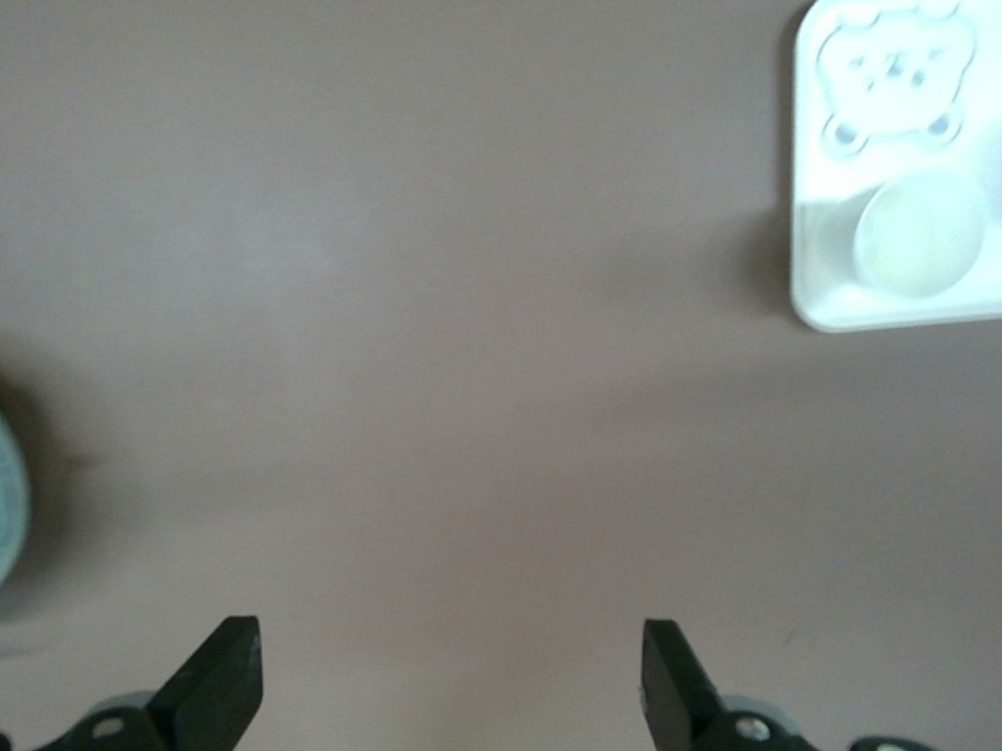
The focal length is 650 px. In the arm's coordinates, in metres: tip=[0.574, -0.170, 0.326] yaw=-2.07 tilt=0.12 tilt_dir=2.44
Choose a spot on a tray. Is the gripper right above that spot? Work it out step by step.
Tray: pixel (822, 285)
Spot straight below the gripper: (488, 402)
Offset right in the image ≈ 0.240 m
Offset up in the image ≈ 0.083 m
Image right, in the arm's axes = (cos(yaw), sin(yaw)) = (cos(-2.07), sin(-2.07)) = (-0.479, -0.878)
Image up, in the arm's axes = (-sin(yaw), cos(yaw)) = (0.878, -0.479)
Move = offset right · image right + offset up · image up = 0.240 · (-0.479, -0.878) + 0.083 · (0.878, -0.479) = (-0.042, -0.250) m
New position = tip + move = (0.574, -0.170) + (-0.042, -0.250) = (0.532, -0.420) m
Length of the move = √((-0.042)² + (-0.250)²) = 0.254 m
Lined up (within 0.02 m)? 0.254 ≥ 0.02, so no
